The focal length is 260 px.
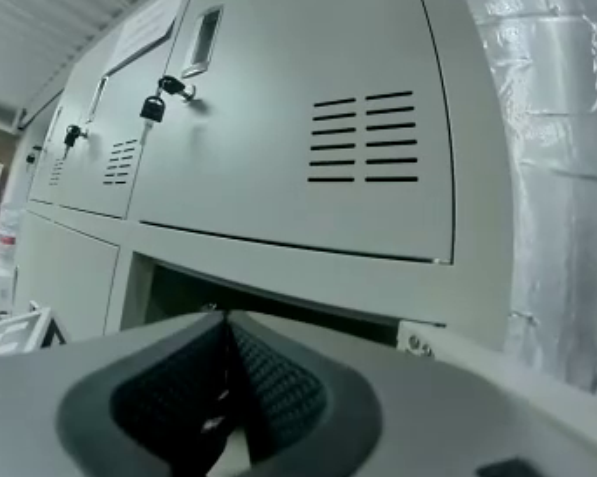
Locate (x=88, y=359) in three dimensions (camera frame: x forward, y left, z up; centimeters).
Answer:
(6.2, 5.9, -4.0)

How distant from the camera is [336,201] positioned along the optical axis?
0.539 feet

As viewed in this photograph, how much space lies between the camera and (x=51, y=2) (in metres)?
0.878

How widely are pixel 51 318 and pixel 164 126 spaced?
8.47 inches

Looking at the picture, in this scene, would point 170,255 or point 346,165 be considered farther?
point 170,255

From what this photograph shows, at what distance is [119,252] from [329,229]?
0.227m

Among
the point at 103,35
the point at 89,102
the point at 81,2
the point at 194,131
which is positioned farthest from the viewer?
the point at 103,35

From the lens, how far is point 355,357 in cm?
8.9

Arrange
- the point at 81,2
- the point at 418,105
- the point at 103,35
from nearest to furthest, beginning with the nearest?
the point at 418,105, the point at 81,2, the point at 103,35

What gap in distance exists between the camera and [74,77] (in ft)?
1.522

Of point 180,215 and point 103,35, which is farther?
point 103,35

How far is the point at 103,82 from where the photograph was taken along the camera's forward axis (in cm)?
34.9

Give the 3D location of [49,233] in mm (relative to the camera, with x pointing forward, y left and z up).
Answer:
(357, 452, -15)

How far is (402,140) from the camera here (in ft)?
0.498

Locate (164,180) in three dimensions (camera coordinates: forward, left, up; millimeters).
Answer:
(230, 129, 53)

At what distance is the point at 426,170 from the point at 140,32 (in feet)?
1.641

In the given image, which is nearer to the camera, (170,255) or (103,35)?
(170,255)

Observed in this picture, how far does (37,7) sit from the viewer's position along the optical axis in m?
0.869

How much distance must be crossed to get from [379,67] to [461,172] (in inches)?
3.42

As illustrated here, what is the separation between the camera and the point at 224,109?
0.684ft

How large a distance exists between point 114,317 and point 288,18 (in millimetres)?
350

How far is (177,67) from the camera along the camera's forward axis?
248mm

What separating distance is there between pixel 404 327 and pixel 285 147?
134mm
